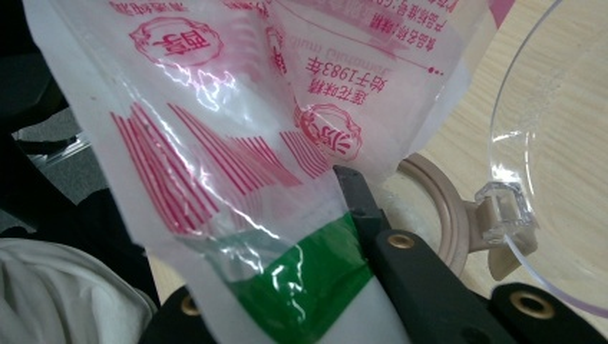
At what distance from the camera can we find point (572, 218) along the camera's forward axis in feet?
0.65

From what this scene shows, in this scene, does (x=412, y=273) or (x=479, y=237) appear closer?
(x=412, y=273)

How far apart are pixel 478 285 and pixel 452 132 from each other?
116 mm

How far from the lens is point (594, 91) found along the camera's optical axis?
0.24 metres

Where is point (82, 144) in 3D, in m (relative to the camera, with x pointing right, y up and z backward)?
(-0.942, 0.118, -1.319)

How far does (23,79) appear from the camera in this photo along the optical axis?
1.002 ft

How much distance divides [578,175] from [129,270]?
1.355ft

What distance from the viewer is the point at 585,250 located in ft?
0.62

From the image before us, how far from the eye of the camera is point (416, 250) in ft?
0.23

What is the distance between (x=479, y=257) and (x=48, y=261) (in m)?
0.36

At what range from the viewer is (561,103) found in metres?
0.24

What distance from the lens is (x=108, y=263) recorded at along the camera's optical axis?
1.106 ft

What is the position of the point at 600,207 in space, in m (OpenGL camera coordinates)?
(0.190, -0.023, -0.198)

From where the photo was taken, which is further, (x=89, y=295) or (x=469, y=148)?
(x=89, y=295)

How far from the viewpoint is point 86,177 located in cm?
123.2

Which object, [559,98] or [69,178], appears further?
[69,178]

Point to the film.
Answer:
(309, 280)

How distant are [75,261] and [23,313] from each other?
0.167 feet
